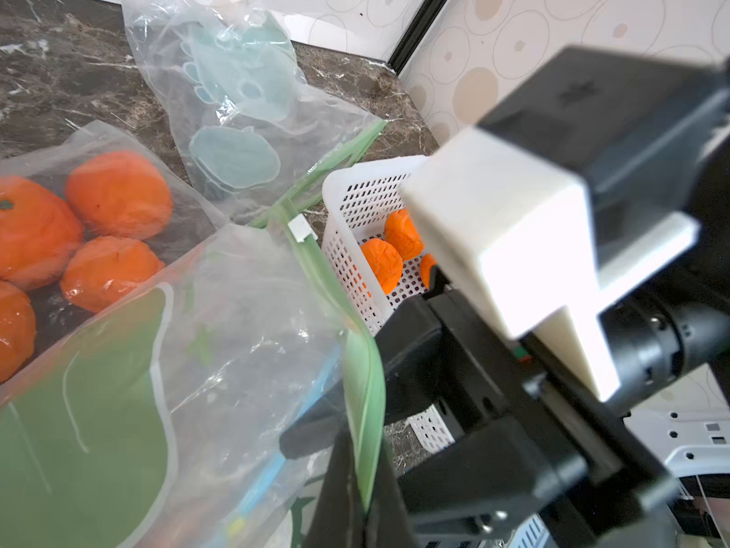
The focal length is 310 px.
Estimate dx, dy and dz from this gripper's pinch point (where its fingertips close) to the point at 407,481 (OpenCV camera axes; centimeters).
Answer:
(1.6, 1.2, 0.3)

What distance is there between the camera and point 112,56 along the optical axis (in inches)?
14.29

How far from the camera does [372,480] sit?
72 millimetres

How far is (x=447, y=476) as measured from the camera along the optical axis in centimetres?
9.5

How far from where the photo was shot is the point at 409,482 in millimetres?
98

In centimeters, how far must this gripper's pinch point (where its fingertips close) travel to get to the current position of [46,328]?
25.3

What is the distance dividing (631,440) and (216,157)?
0.419 meters

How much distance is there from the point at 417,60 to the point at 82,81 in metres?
0.687

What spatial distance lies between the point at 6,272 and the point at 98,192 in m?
0.078

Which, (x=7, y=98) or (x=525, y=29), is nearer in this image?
(x=7, y=98)

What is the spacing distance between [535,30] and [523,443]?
0.738m

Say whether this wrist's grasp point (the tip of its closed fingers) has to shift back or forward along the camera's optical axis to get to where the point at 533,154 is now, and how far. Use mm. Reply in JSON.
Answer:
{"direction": "back", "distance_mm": 40}

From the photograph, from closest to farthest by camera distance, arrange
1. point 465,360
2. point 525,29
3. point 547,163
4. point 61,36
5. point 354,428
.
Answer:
point 547,163
point 354,428
point 465,360
point 61,36
point 525,29

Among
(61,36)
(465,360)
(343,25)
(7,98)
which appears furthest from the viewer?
(343,25)

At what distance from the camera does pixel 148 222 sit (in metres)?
0.260

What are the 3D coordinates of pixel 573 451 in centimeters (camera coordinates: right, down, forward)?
(6.0, 4.8, 9.1)

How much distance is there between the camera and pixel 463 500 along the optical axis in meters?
0.091

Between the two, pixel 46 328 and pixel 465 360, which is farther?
pixel 46 328

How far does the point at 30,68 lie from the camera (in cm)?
30.8

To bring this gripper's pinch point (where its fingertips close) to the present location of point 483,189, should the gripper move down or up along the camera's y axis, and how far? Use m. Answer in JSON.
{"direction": "up", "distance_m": 0.065}

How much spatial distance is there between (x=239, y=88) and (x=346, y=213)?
0.742 ft

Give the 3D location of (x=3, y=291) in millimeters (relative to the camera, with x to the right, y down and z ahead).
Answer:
(-236, 11, 193)

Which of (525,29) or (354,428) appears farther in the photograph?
(525,29)

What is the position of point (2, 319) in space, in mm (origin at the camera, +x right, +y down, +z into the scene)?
(-229, 27, 186)

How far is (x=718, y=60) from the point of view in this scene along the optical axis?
1.467ft

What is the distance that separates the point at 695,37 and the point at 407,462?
0.688 m

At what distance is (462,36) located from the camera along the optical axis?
2.223 ft
